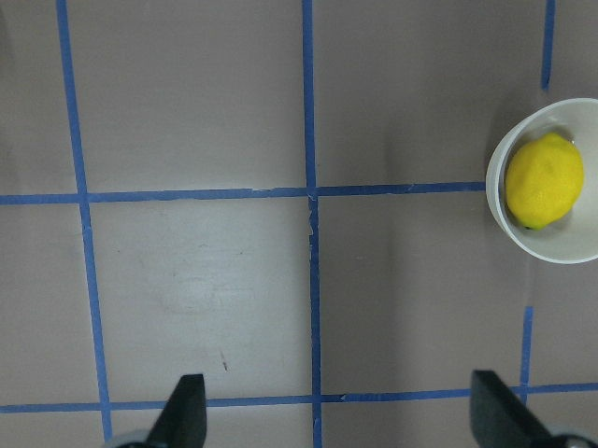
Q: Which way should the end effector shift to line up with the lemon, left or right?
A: right
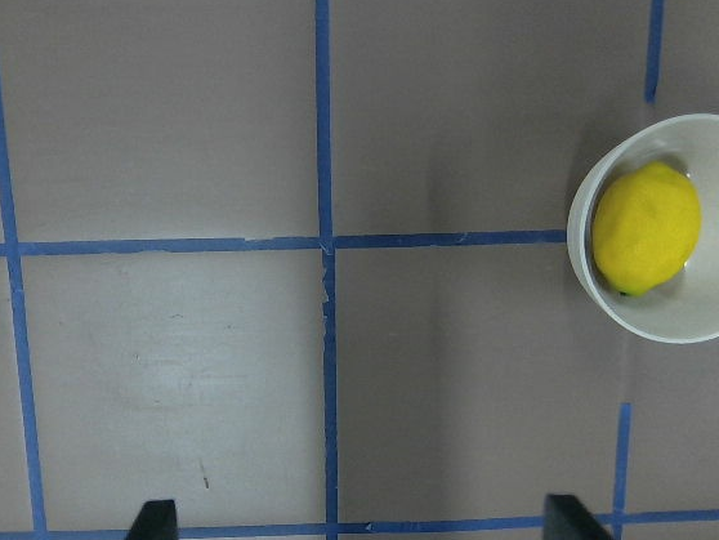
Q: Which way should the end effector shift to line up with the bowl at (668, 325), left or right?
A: right
